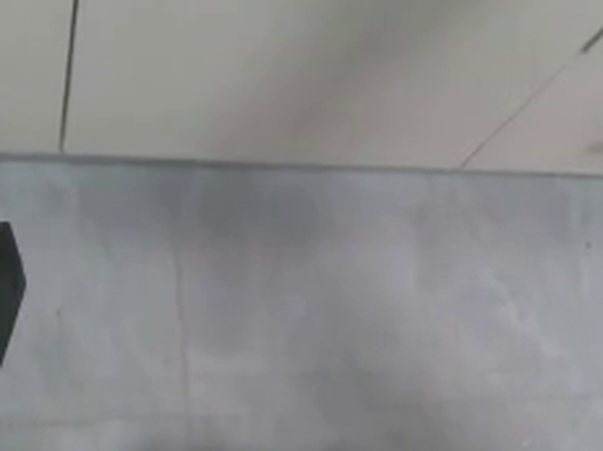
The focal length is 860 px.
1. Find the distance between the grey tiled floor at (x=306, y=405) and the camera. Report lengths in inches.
Roughly 32.1 in from the viewpoint.
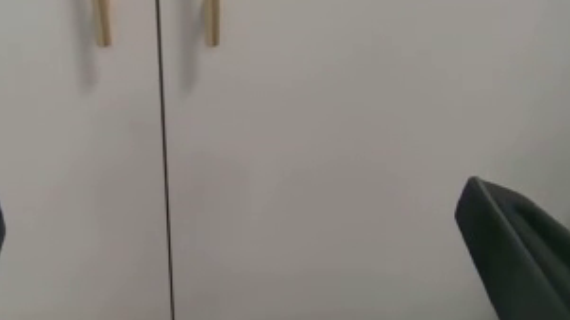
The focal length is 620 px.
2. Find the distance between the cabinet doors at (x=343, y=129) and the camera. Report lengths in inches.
Roughly 20.5 in from the viewpoint.
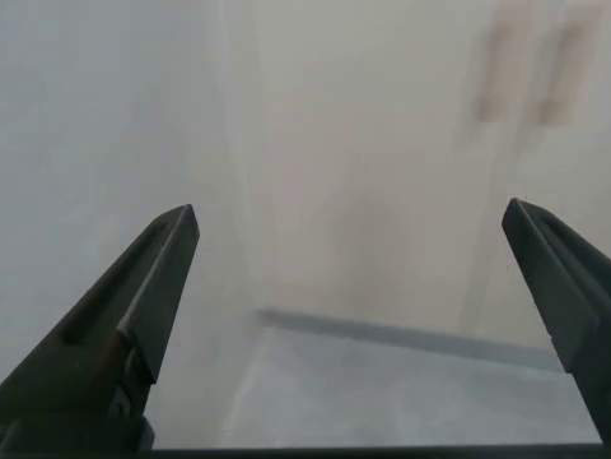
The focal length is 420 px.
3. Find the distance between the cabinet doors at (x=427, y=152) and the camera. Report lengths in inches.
Roughly 23.6 in from the viewpoint.
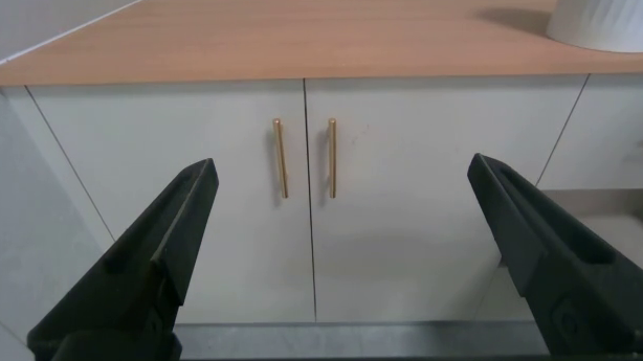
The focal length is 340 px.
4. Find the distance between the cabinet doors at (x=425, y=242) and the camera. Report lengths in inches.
Roughly 25.8 in from the viewpoint.
